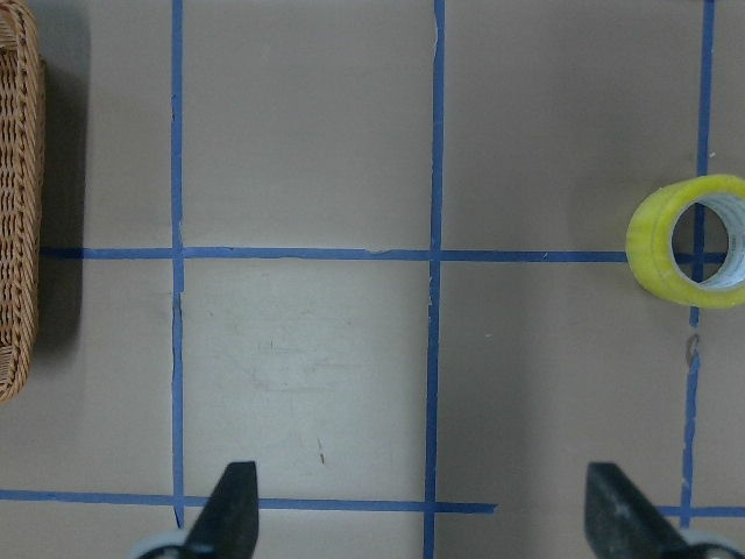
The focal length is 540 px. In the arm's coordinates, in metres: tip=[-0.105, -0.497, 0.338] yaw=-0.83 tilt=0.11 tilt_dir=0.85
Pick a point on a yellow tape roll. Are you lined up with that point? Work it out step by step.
Yellow tape roll: at (719, 192)
Where the gripper would land: (397, 341)
Error right in the image ≈ 0.270 m
Error up in the image ≈ 0.123 m
Image right, in the arm's axes = (cos(yaw), sin(yaw)) = (cos(-0.83), sin(-0.83)) = (0.675, -0.738)
Image up, in the arm's axes = (-sin(yaw), cos(yaw)) = (0.738, 0.675)
Move = error right × image right + error up × image up = 0.270 × (0.675, -0.738) + 0.123 × (0.738, 0.675) = (0.273, -0.116) m
Target = tip + move = (-0.105, -0.497) + (0.273, -0.116) = (0.168, -0.613) m
Length of the move = √(0.273² + (-0.116)²) = 0.297 m
Lined up (within 0.02 m)? 0.297 ≥ 0.02, so no
